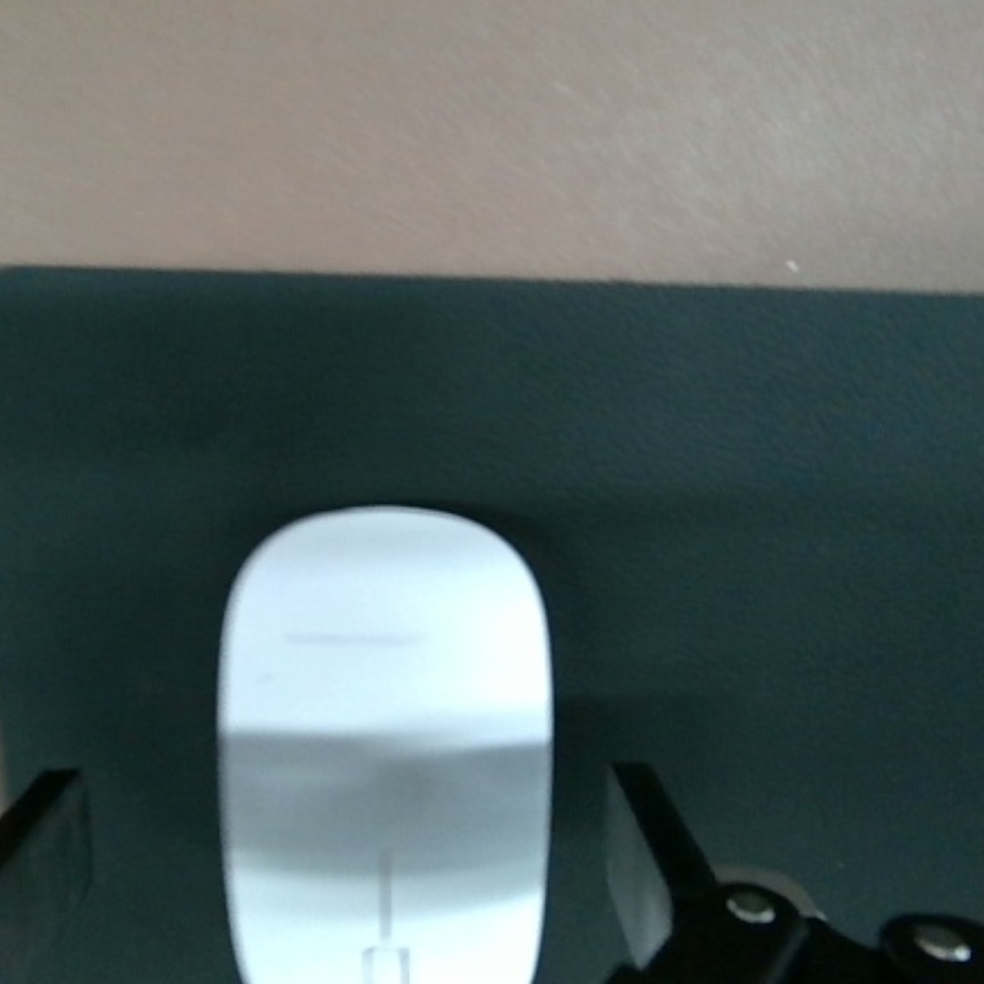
Depth estimate for the white mouse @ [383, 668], please.
151 mm

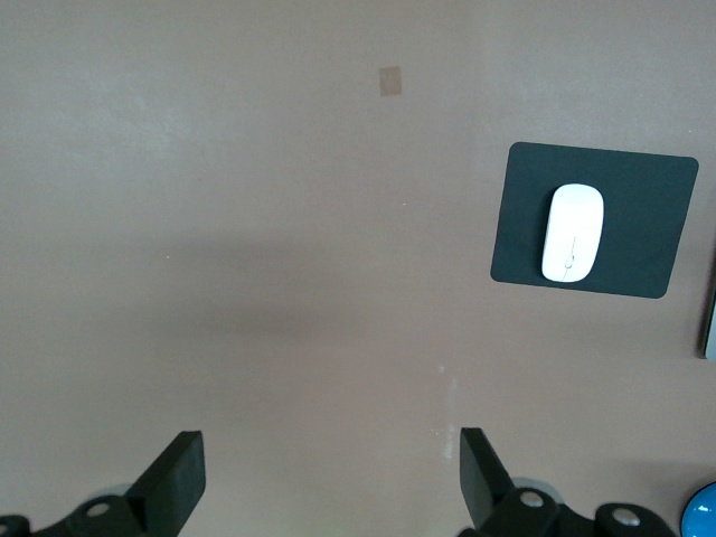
Depth estimate for the mouse, please.
479 mm

